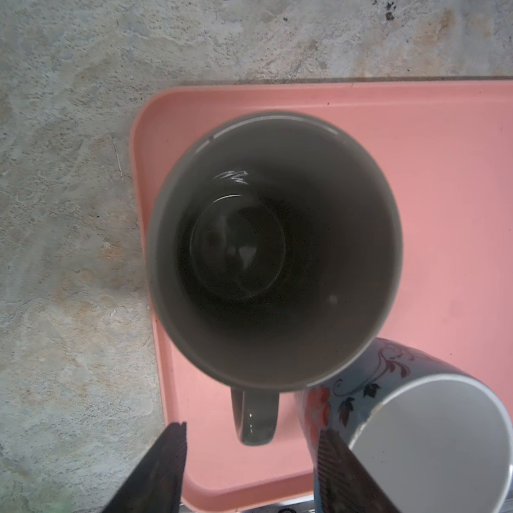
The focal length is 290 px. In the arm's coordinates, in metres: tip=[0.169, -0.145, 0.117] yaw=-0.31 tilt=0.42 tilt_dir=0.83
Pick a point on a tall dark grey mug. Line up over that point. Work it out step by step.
Tall dark grey mug: at (274, 230)
Going straight down, the gripper lands at: (249, 416)
Gap right in the image ≈ 0.031 m
Gap up in the image ≈ 0.066 m
Image right, in the arm's axes = (cos(yaw), sin(yaw)) = (cos(-0.31), sin(-0.31)) = (0.952, -0.305)
Image up, in the arm's axes = (-sin(yaw), cos(yaw)) = (0.305, 0.952)
Move = gap right · image right + gap up · image up = 0.031 · (0.952, -0.305) + 0.066 · (0.305, 0.952) = (0.050, 0.053) m
Target = tip + move = (0.169, -0.145) + (0.050, 0.053) = (0.219, -0.092) m
Distance to move = √(0.050² + 0.053²) = 0.073 m
Lined up to begin with (within 0.02 m)? 0.073 ≥ 0.02, so no
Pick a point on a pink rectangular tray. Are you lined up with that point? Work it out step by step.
Pink rectangular tray: at (502, 159)
Going straight down, the gripper lands at: (249, 416)
Gap right in the image ≈ 0.216 m
Gap up in the image ≈ 0.119 m
Image right, in the arm's axes = (cos(yaw), sin(yaw)) = (cos(-0.31), sin(-0.31)) = (0.952, -0.305)
Image up, in the arm's axes = (-sin(yaw), cos(yaw)) = (0.305, 0.952)
Move = gap right · image right + gap up · image up = 0.216 · (0.952, -0.305) + 0.119 · (0.305, 0.952) = (0.242, 0.047) m
Target = tip + move = (0.169, -0.145) + (0.242, 0.047) = (0.411, -0.098) m
Distance to move = √(0.242² + 0.047²) = 0.247 m
Lined up (within 0.02 m)? 0.247 ≥ 0.02, so no
